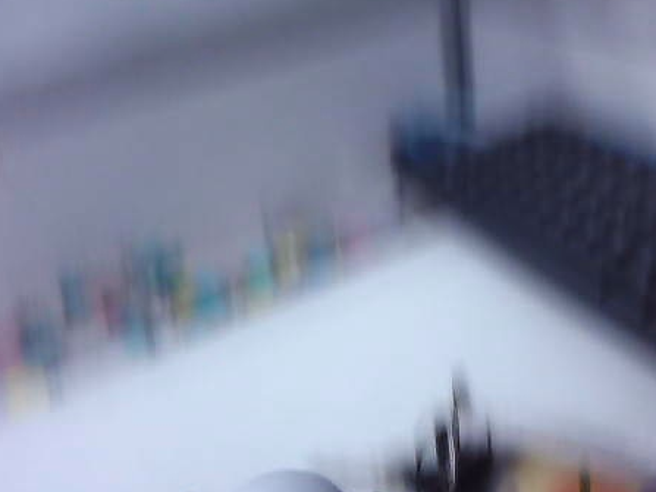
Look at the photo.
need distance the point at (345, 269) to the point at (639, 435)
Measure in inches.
7.7
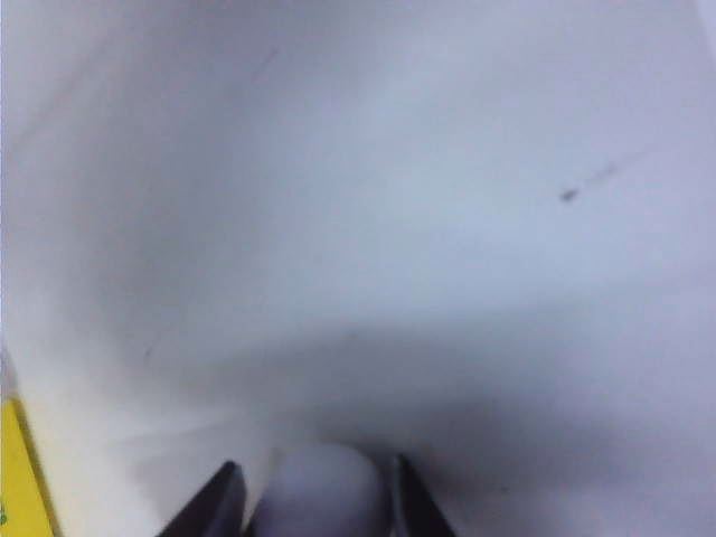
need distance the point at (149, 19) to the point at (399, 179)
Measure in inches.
2.8
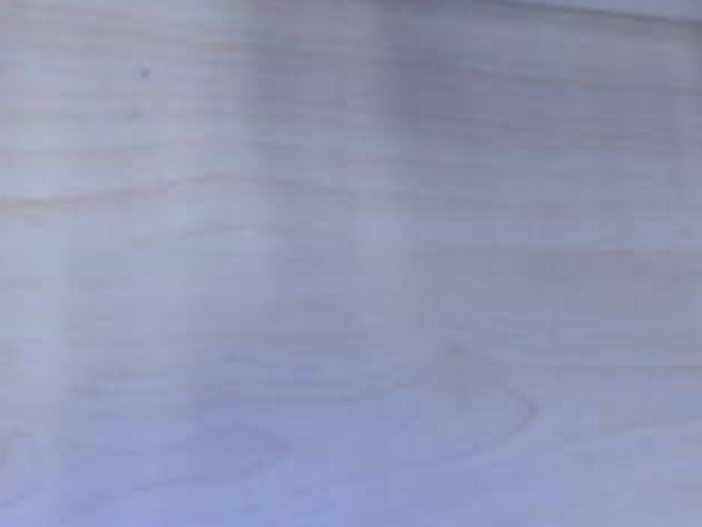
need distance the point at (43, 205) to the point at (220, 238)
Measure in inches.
1.6
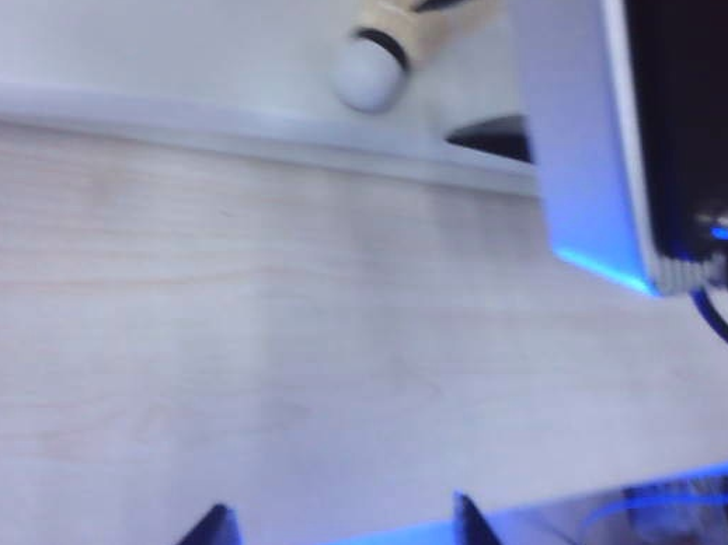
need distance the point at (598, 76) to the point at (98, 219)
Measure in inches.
8.2
